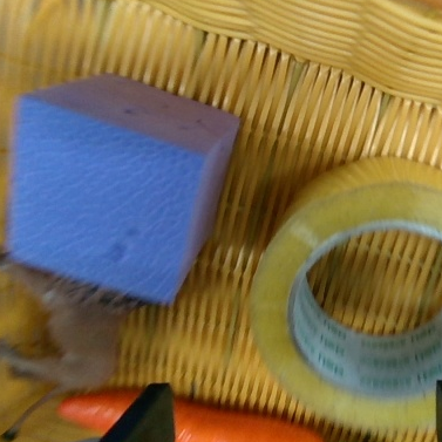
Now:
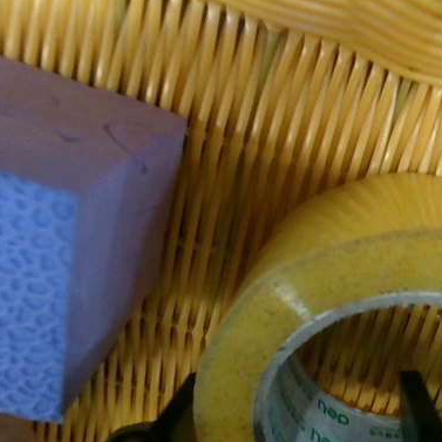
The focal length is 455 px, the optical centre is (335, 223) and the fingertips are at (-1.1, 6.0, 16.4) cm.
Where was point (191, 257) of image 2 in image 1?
[235, 216]
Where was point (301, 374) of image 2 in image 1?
[313, 301]
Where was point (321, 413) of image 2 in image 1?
[327, 328]
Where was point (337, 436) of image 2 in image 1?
[338, 343]
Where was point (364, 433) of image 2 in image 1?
[357, 344]
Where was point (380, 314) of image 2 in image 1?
[369, 255]
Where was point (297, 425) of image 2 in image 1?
[311, 329]
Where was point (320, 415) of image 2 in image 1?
[326, 329]
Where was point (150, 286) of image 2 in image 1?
[209, 234]
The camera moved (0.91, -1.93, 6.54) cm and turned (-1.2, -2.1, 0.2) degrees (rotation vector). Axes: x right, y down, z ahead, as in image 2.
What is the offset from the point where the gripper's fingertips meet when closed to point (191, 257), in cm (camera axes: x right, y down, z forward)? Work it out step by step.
Match in image 1: (235, 216)
Lens distortion: small
Without the rotation = (235, 216) rotated by (1.2, 2.1, -0.2) degrees = (252, 207)
Disparity in x = 252 - 191 = 61 px
Pixels from centre = 252 - 335 = -83 px
Depth = (focal length * move right - pixels from centre * move ahead) / disparity = (455 * 0.91 - (-83) * 6.54) / 61 = (414.05 - (-542.82)) / 61 = 956.87 / 61 = 15.7 cm
Right of the camera = (x - centre x) * depth / focal length = (191 - 335) * 15.7 / 455 = -5.0 cm
Down from the camera = (y - centre y) * depth / focal length = (257 - 223) * 15.7 / 455 = 1.2 cm
Offset = (right, down, depth) - fingertips = (-5.0, 1.2, 15.7) - (-1.1, 6.0, 16.4) = (-3.9, -4.8, -0.7) cm
If I closed now, would that point be between the fingertips? no
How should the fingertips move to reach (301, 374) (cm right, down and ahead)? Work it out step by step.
Match in image 1: (313, 301)
Lens distortion: small
Without the rotation = (313, 301) rotated by (1.2, 2.1, -0.2) degrees = (330, 291)
Disparity in y = 291 - 374 = -83 px
Pixels from centre = 291 - 223 = 68 px
Depth = (focal length * move down - pixels from centre * move ahead) / disparity = (455 * (-1.93) - 68 * 6.54) / (-83) = (-878.15 - 444.72) / (-83) = -1322.87 / (-83) = 15.9 cm
Right of the camera = (x - centre x) * depth / focal length = (301 - 335) * 15.9 / 455 = -1.2 cm
Down from the camera = (y - centre y) * depth / focal length = (374 - 223) * 15.9 / 455 = 5.3 cm
Offset = (right, down, depth) - fingertips = (-1.2, 5.3, 15.9) - (-1.1, 6.0, 16.4) = (-0.1, -0.7, -0.5) cm
If I closed now, would that point be between the fingertips? yes
